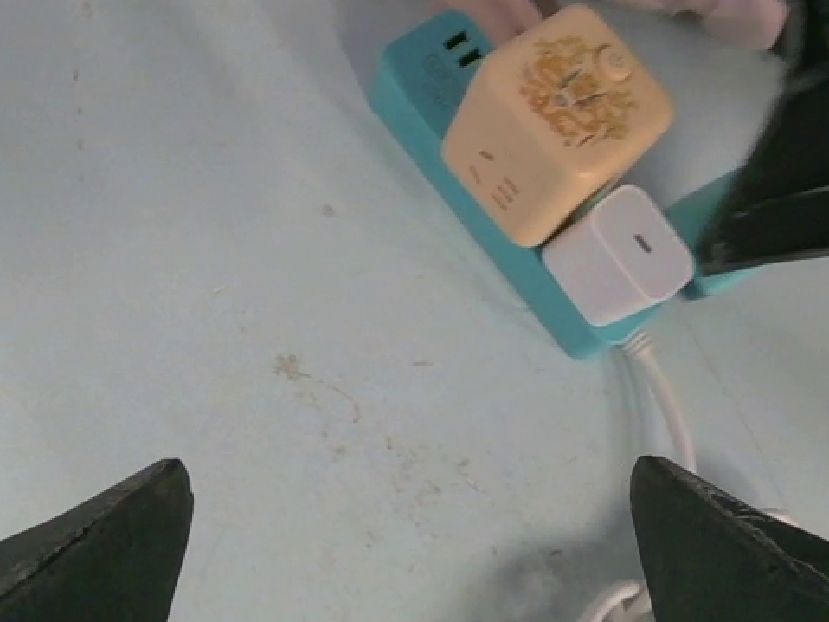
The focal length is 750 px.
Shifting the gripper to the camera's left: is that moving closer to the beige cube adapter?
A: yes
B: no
B
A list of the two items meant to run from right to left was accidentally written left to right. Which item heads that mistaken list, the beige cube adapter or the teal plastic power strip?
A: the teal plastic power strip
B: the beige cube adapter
A
